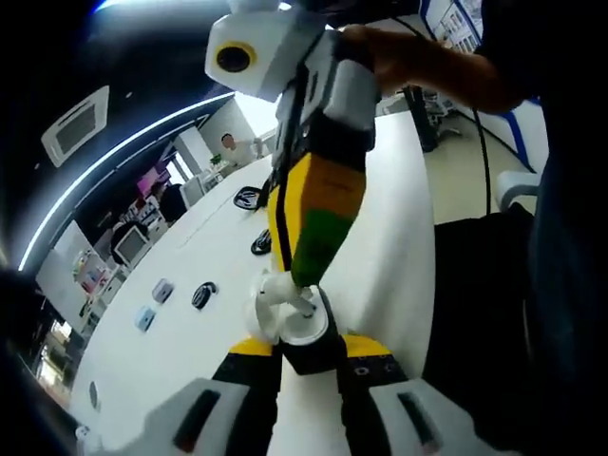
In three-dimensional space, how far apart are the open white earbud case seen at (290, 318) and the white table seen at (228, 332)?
115 millimetres
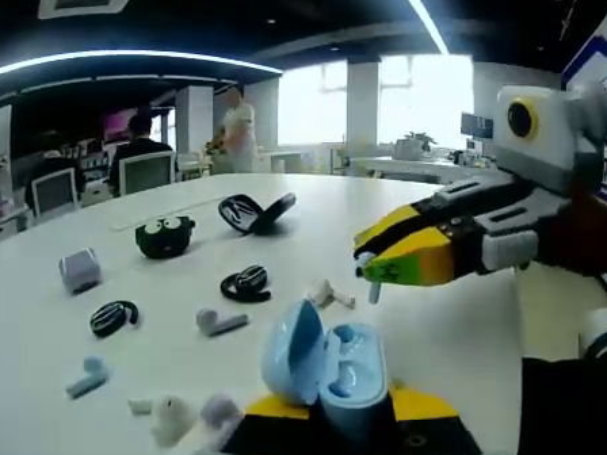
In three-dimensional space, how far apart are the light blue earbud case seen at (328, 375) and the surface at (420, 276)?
79 millimetres
